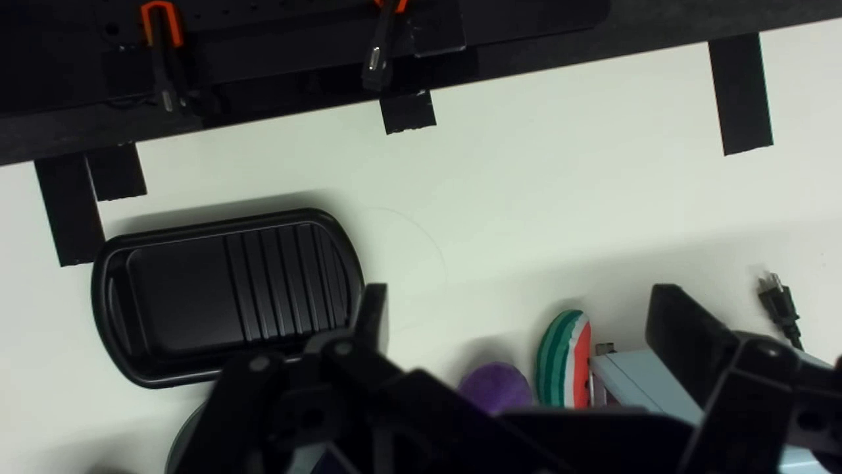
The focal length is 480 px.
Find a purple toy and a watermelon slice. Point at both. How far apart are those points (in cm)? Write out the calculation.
Purple toy: at (496, 387), depth ≈ 45.2 cm
Watermelon slice: at (562, 358), depth ≈ 46.1 cm
Difference in the image plane ≈ 6.8 cm
Depth difference = 46.1 − 45.2 = 0.9 cm
Total distance = √(difference in the image plane² + depth difference²) = √(6.8² + 0.9²) = 6.9 cm
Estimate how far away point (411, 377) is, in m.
0.096
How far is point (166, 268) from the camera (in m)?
0.484
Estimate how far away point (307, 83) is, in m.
0.467
